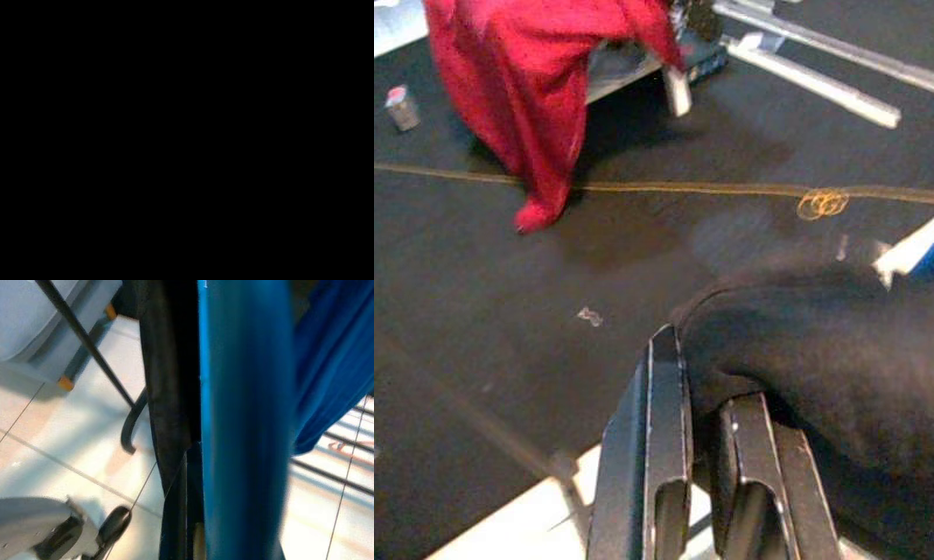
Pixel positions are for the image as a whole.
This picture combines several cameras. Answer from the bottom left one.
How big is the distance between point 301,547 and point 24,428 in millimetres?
977

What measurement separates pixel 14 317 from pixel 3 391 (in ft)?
1.662

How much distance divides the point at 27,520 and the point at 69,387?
0.642m

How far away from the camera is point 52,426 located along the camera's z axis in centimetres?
84.6

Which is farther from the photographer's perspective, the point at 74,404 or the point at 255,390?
the point at 74,404

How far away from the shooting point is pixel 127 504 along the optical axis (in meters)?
0.717

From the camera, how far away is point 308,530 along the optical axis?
63.7 centimetres

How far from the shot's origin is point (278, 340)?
0.061 metres

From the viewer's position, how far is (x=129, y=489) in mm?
732

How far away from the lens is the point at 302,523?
645mm

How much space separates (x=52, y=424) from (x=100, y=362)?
51.6 centimetres

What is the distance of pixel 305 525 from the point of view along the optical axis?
0.643 metres

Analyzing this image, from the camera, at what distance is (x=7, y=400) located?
909 mm

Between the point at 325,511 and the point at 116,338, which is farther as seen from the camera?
the point at 116,338

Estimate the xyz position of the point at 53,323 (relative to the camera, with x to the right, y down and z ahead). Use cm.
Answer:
(-35.7, -24.6, 63.1)

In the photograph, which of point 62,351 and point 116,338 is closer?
point 62,351

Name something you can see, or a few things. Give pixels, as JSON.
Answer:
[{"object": "blue hanger", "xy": [245, 420]}]

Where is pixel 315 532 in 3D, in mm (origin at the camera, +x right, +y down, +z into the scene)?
(347, 317, 634)
